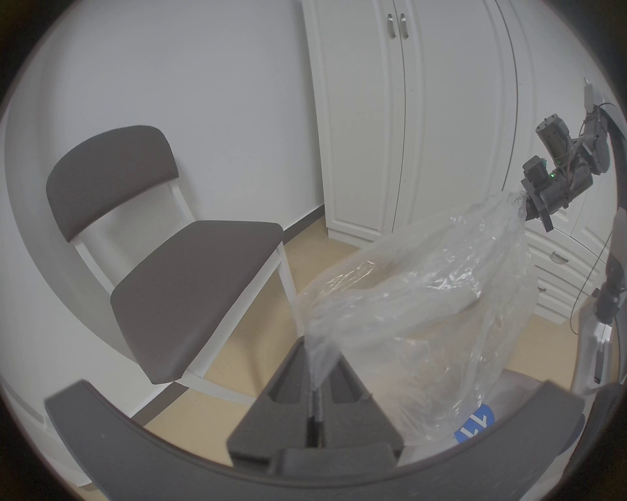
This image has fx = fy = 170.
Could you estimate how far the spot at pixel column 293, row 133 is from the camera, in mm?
839 mm

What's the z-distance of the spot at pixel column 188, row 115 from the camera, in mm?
419 mm

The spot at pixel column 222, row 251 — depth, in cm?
32.9 cm

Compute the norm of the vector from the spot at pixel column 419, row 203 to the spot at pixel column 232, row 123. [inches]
33.8 in

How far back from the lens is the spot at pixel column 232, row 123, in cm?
56.7 cm

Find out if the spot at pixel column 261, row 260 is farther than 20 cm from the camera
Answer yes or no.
yes

